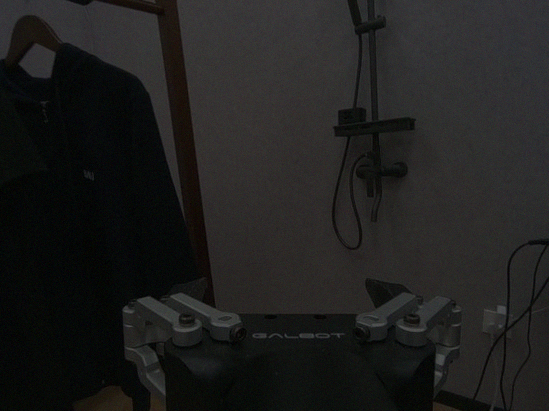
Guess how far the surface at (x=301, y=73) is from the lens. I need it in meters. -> Around 1.43 m
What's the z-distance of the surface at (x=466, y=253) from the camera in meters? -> Around 1.20 m
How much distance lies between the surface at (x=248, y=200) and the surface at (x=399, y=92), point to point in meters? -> Around 0.85 m
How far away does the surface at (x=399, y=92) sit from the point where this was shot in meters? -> Around 1.24 m
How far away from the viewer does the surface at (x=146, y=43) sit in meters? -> Around 2.13 m
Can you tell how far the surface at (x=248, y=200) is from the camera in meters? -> Around 1.70 m
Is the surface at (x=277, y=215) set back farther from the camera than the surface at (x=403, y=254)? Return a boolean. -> True
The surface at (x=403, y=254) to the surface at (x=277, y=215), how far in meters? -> Around 0.59 m
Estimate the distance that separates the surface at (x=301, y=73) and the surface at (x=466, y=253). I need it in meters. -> Around 0.96 m
